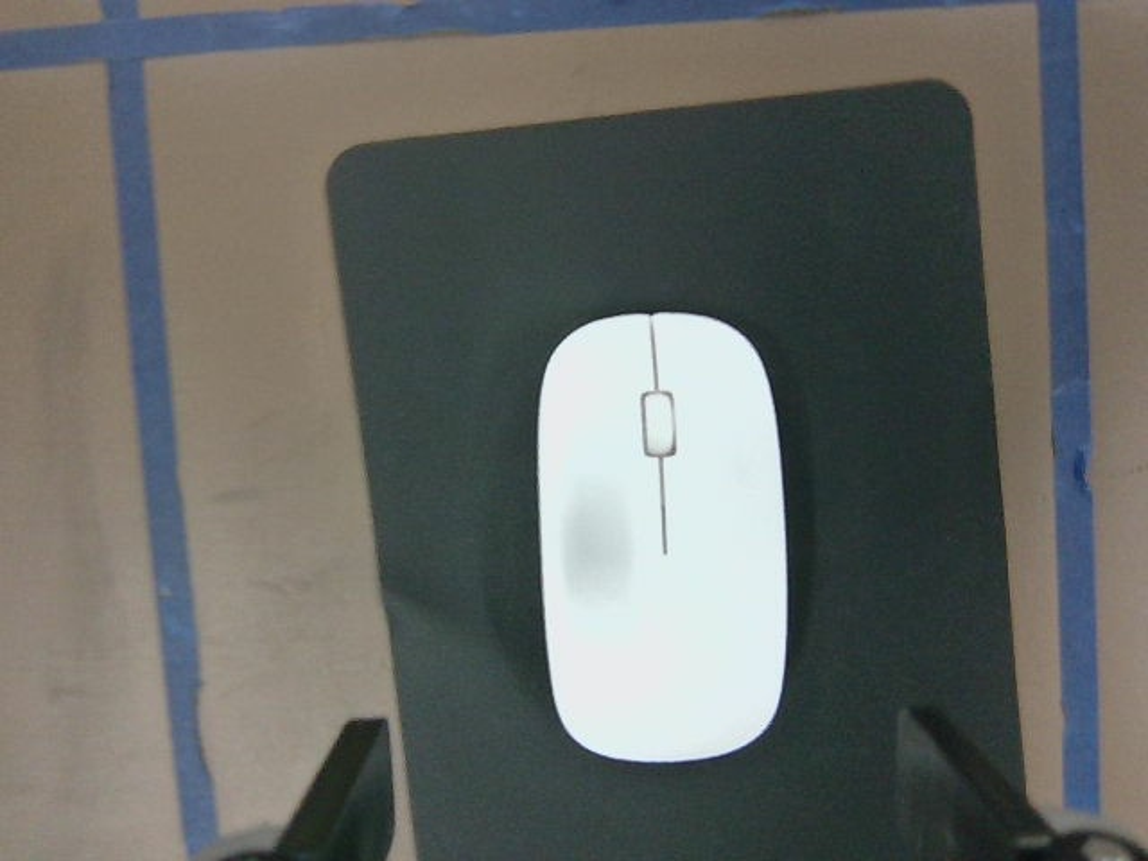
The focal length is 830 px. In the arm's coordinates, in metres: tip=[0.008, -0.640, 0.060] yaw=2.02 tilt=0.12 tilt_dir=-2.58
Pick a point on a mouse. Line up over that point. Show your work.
Mouse: pixel (659, 449)
Where the gripper would land: (630, 671)
Error right in the image: about 0.008 m
Error up in the image: about 0.054 m
Image right, in the arm's axes = (cos(yaw), sin(yaw)) = (cos(2.02), sin(2.02)) = (-0.434, 0.901)
Image up, in the arm's axes = (-sin(yaw), cos(yaw)) = (-0.901, -0.434)
Move = error right * image right + error up * image up = 0.008 * (-0.434, 0.901) + 0.054 * (-0.901, -0.434) = (-0.052, -0.016) m
New position = tip + move = (0.008, -0.640) + (-0.052, -0.016) = (-0.044, -0.656) m
Length of the move = sqrt((-0.052)^2 + (-0.016)^2) = 0.054 m
Lined up before moving (within 0.02 m)? 0.054 >= 0.02, so no
